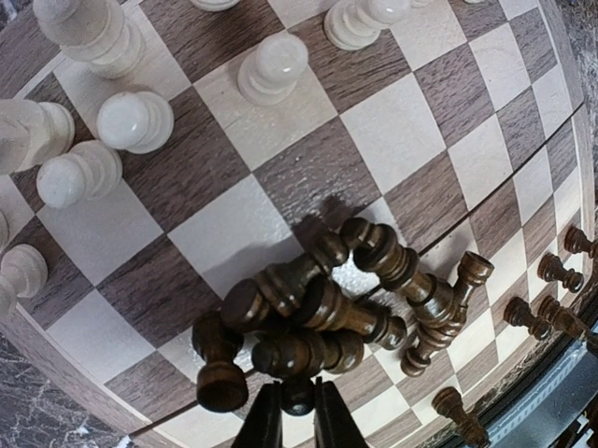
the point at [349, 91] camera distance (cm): 8.8
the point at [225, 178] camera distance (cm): 8.8
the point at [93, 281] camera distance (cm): 8.6
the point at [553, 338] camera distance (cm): 22.7
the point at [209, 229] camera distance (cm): 9.1
